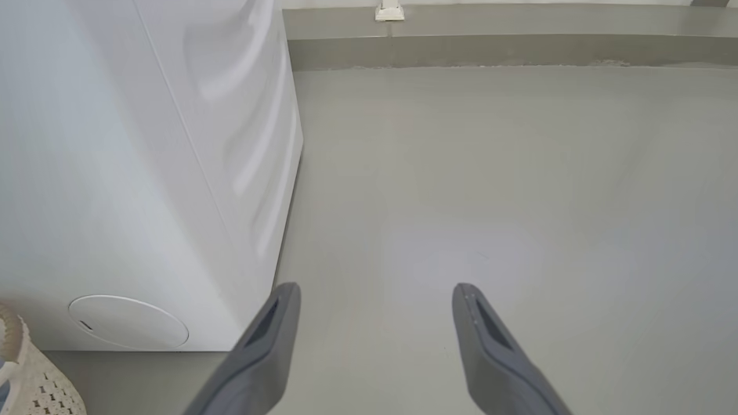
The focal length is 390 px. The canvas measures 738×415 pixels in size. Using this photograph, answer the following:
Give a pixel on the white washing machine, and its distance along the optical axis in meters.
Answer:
(97,146), 0.208 meters

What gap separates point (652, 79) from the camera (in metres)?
0.863

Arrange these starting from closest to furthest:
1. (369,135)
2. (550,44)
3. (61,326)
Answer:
(61,326)
(369,135)
(550,44)

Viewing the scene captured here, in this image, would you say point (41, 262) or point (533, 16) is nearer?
point (41, 262)

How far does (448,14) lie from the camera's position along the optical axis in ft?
3.168

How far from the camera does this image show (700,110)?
2.505ft

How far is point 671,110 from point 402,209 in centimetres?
59.6

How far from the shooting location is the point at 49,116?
0.638 ft

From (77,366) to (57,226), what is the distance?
25.5 cm

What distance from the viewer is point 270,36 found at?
480 mm

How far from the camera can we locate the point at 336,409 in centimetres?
38.1

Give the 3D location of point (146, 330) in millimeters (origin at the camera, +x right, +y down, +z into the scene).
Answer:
(-216, 120, 362)

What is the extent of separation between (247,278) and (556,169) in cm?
52.5

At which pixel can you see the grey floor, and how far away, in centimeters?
(567, 224), 55.6 centimeters

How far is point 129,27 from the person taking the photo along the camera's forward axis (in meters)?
0.199

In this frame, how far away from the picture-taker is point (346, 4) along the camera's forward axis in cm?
95.8

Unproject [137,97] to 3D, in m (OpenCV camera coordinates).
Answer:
(-0.123, -0.058, 0.206)

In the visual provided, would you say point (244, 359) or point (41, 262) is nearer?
point (244, 359)

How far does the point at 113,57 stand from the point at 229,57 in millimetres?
159
